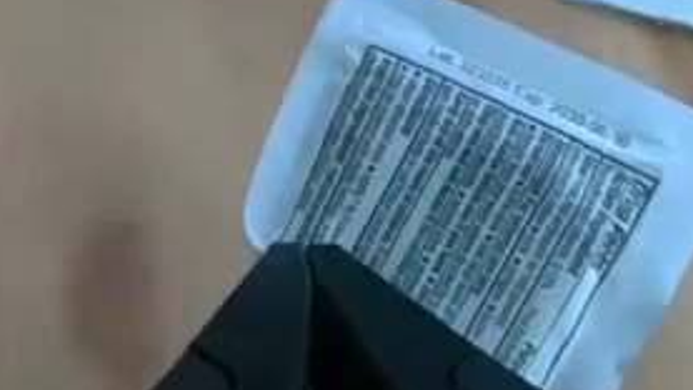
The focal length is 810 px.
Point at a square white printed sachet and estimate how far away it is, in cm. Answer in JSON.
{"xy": [499, 188], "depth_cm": 10.5}
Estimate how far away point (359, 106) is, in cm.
10.9
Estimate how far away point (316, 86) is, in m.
0.111
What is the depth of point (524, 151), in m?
0.104
